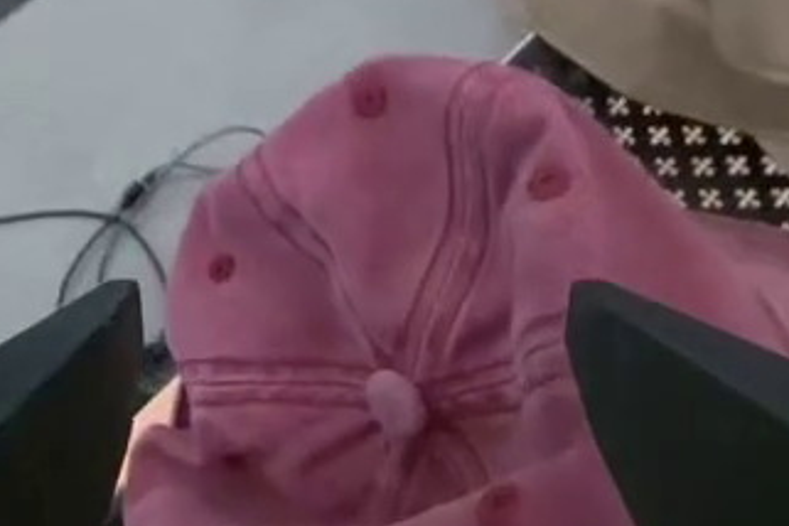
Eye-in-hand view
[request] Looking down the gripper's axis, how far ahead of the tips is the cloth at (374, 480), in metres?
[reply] Something like 0.062m.
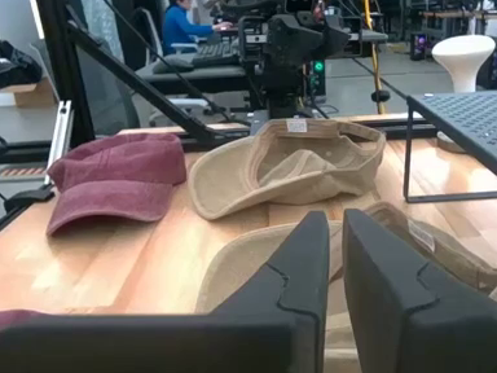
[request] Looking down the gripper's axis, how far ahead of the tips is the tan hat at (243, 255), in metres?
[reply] Something like 0.222m.
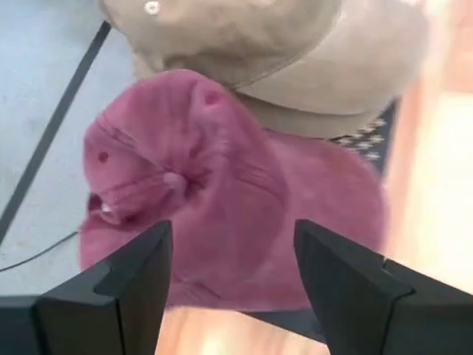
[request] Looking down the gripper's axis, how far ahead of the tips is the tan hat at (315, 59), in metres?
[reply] Something like 0.152m.
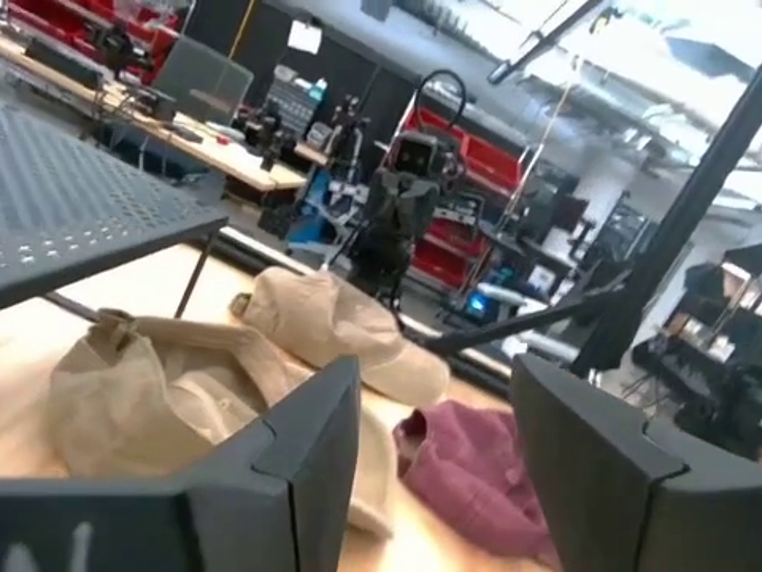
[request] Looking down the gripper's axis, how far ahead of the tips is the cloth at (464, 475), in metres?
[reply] Something like 0.267m.
